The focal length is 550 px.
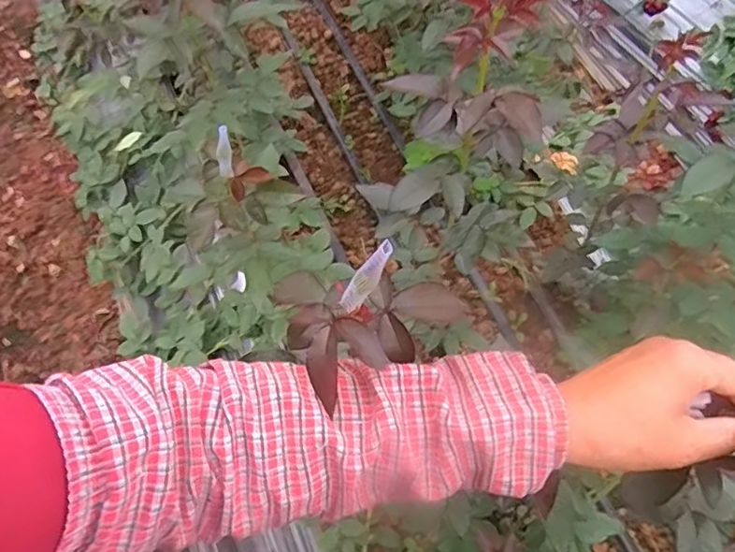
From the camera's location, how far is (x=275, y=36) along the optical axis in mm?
1250

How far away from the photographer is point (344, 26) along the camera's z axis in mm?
1313

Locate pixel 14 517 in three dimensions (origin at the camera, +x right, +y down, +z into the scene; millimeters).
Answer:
(-144, 99, 226)

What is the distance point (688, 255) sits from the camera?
2.135 ft

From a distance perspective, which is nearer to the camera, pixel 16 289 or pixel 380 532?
pixel 380 532

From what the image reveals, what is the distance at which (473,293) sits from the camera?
1072 millimetres

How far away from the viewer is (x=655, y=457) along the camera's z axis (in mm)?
328

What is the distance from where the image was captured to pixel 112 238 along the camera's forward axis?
1196 millimetres

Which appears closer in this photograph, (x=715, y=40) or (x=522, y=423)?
(x=522, y=423)

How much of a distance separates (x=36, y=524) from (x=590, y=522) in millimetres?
580

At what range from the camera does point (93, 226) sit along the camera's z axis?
1496 mm

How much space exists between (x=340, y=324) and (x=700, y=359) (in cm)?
21.4

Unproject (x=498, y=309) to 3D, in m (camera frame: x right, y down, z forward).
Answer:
(0.249, 0.063, 1.051)

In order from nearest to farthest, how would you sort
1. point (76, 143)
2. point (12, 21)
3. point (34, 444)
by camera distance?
point (34, 444)
point (76, 143)
point (12, 21)

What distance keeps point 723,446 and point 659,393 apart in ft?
0.175

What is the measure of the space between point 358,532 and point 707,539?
0.561 meters

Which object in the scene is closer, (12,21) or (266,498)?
(266,498)

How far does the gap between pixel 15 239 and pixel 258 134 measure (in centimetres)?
99.3

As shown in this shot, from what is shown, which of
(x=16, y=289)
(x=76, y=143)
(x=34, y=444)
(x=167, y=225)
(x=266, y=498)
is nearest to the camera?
(x=34, y=444)

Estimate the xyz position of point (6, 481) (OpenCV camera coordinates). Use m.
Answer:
(-0.150, 0.085, 0.229)

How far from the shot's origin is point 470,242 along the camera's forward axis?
2.028 feet

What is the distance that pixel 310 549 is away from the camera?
0.915 metres

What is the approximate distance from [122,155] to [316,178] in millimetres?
426
